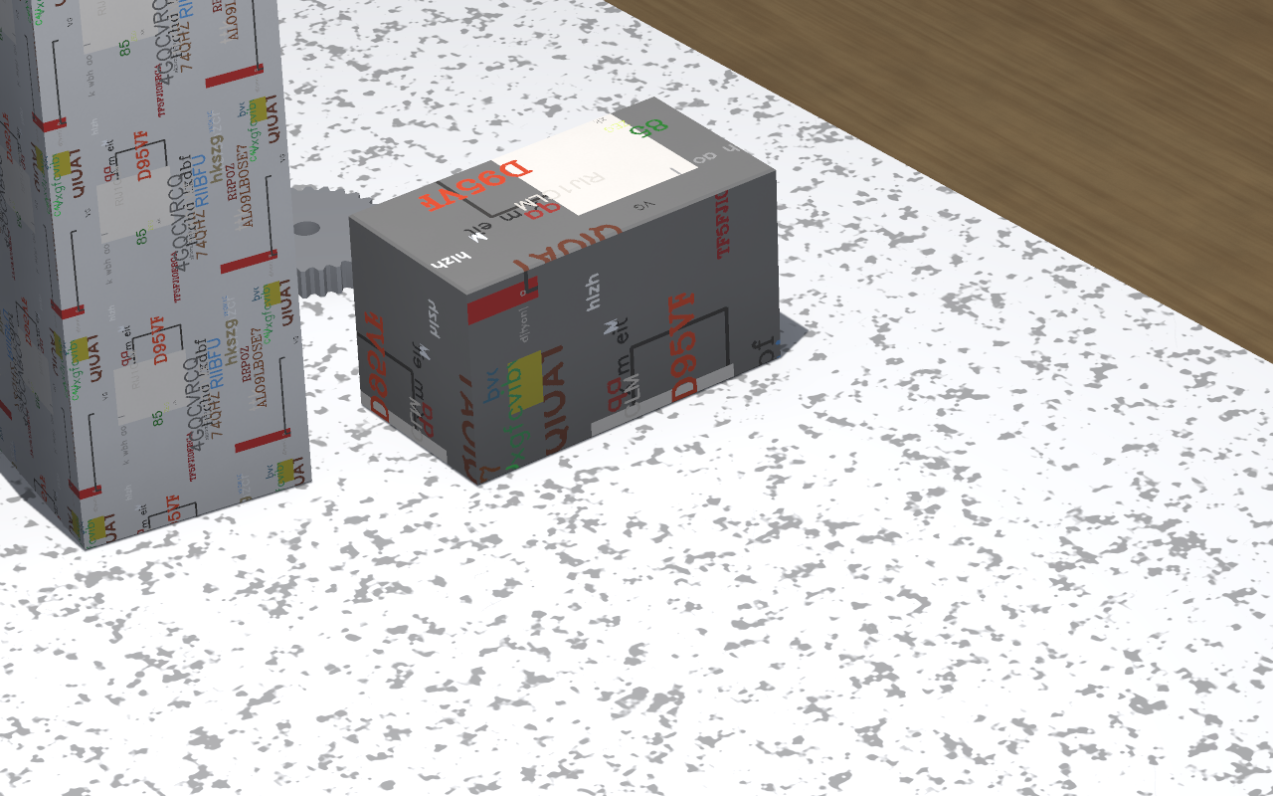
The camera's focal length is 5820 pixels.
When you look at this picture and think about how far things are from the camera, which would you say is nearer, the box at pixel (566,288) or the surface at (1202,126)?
the box at pixel (566,288)

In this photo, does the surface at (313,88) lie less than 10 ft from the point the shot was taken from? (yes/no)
yes

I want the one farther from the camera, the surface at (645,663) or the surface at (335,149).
the surface at (335,149)

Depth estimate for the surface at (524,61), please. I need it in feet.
7 ft

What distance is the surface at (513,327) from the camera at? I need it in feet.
6 ft

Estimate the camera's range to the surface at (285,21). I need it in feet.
7 ft

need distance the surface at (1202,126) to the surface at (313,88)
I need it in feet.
5 ft

